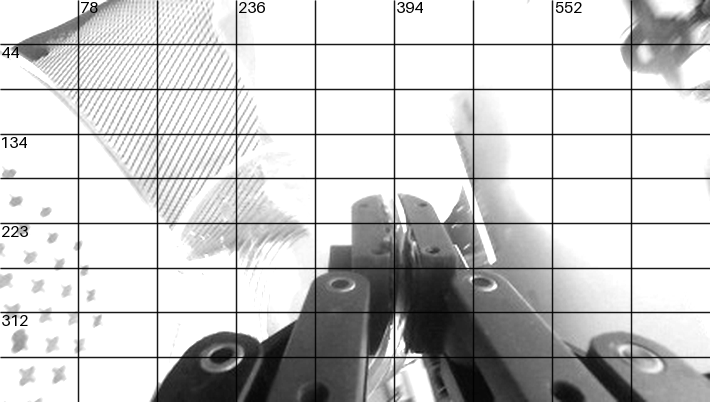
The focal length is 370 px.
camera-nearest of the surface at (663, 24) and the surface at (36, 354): The surface at (36, 354).
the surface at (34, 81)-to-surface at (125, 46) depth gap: 5.9 centimetres.
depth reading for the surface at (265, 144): 15.6 centimetres.
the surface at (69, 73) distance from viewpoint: 19.7 centimetres.
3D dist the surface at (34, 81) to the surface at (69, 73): 8.1 centimetres.
